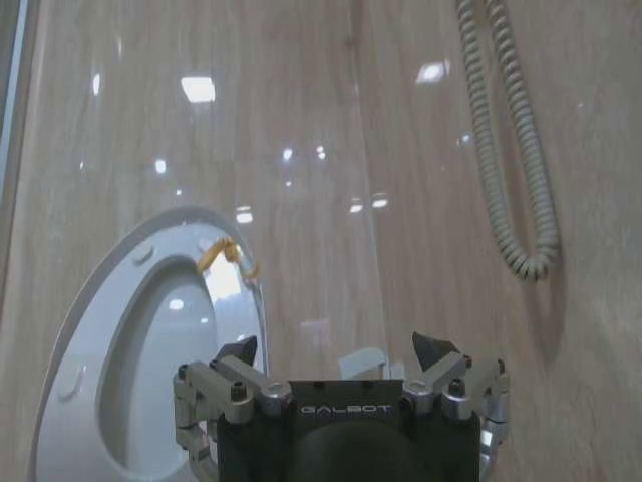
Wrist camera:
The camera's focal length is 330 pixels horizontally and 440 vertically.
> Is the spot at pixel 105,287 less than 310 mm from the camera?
No.
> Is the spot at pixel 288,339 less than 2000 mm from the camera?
Yes.
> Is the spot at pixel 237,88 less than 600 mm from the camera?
No.
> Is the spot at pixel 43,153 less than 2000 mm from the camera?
Yes.
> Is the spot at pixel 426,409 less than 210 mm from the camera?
Yes.
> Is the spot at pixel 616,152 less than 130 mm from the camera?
No.
